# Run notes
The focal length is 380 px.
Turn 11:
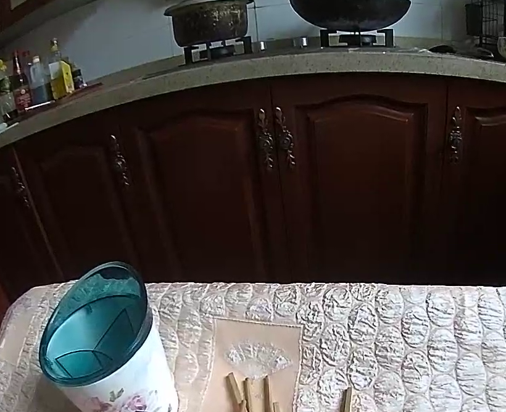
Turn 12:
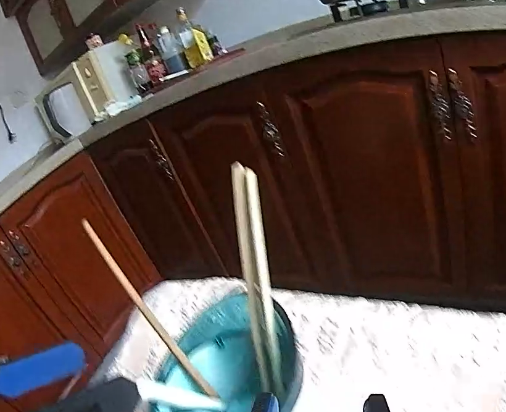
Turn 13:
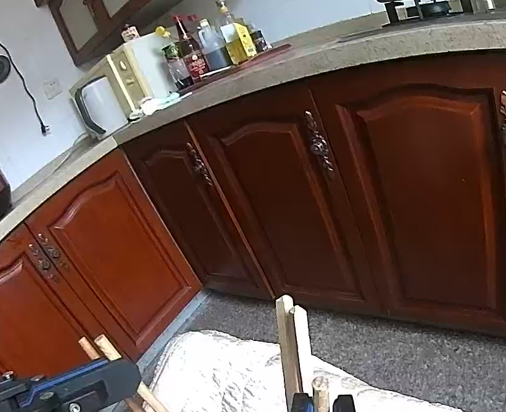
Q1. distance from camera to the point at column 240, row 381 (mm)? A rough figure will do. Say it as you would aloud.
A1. three hundred forty-six millimetres

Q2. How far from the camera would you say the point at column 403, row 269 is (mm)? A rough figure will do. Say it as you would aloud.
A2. eight hundred fifty-three millimetres

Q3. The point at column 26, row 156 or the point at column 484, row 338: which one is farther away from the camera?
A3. the point at column 26, row 156

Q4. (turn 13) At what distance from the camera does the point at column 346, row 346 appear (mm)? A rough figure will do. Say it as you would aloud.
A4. one thousand thirty-seven millimetres

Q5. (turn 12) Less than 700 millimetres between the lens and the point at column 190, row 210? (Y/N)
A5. N

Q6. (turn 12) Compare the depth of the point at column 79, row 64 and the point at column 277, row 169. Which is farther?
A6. the point at column 79, row 64

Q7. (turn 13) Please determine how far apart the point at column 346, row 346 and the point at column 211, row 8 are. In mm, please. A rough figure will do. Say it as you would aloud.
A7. one thousand three hundred sixty-four millimetres

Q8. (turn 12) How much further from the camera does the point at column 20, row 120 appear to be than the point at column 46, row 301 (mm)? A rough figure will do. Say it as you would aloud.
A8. four hundred thirty-two millimetres

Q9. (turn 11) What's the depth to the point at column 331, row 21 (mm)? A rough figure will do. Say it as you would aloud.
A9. nine hundred nineteen millimetres

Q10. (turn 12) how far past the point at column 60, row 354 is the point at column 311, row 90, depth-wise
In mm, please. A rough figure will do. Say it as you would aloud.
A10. six hundred sixteen millimetres

